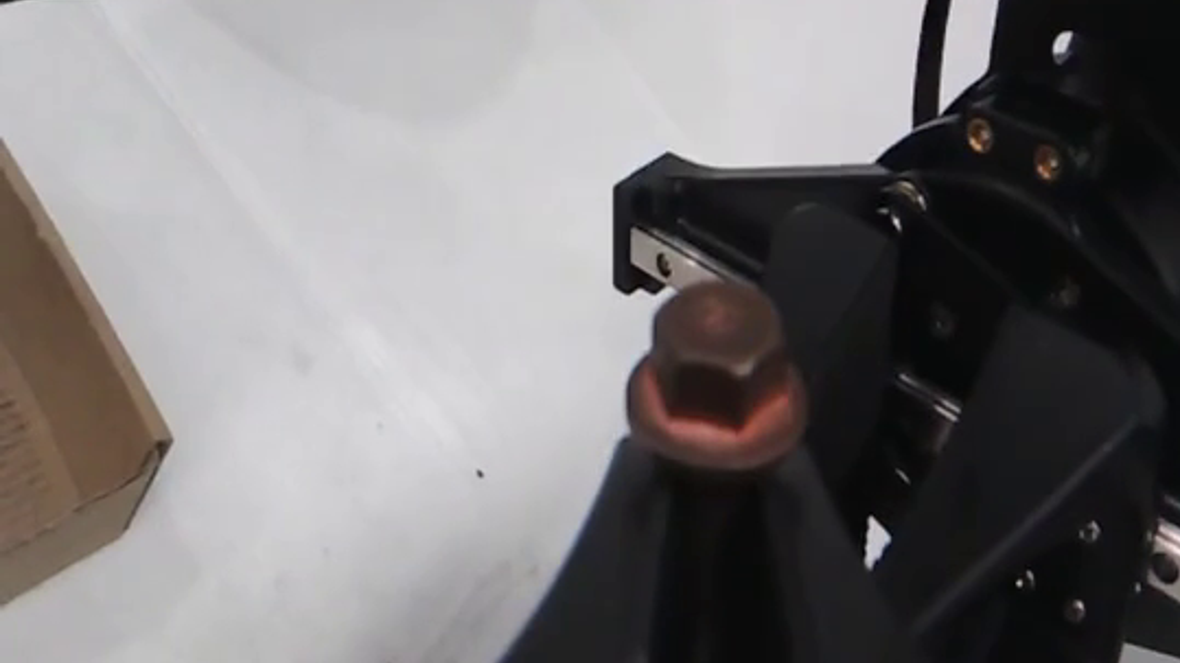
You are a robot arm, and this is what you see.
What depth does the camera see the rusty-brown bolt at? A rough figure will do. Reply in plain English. The rusty-brown bolt sits about 0.10 m away.
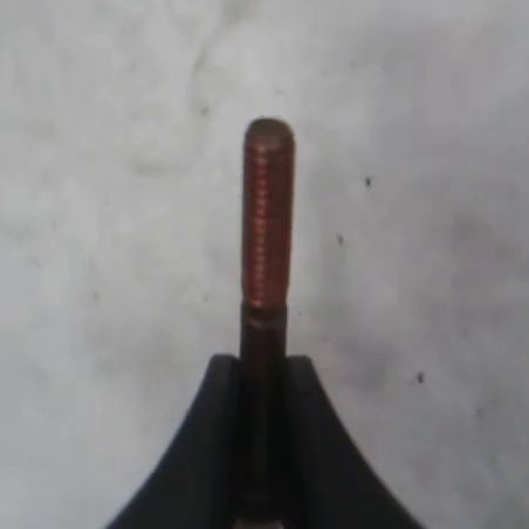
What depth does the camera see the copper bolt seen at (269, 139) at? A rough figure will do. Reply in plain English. The copper bolt seen at (269, 139) sits about 0.09 m away.
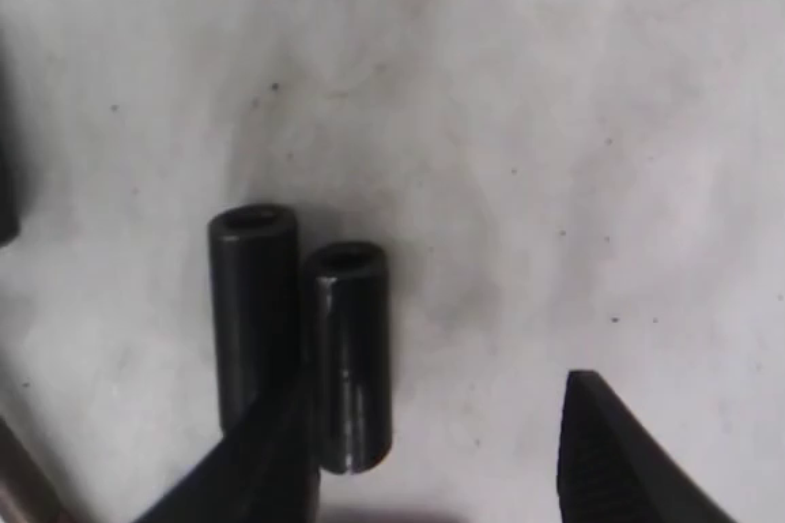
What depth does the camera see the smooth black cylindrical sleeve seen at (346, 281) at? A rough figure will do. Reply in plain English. The smooth black cylindrical sleeve seen at (346, 281) sits about 0.12 m away.
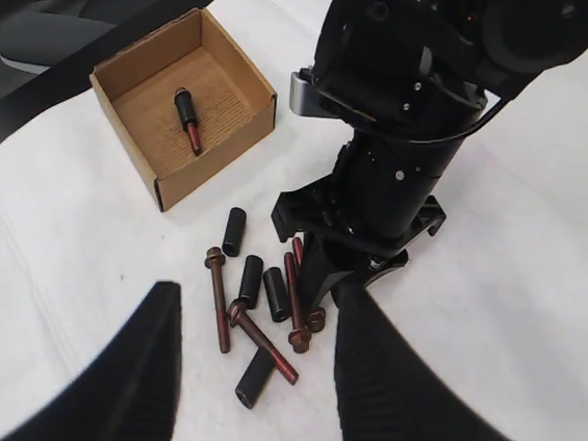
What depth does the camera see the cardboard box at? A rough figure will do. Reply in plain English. The cardboard box sits about 0.57 m away.
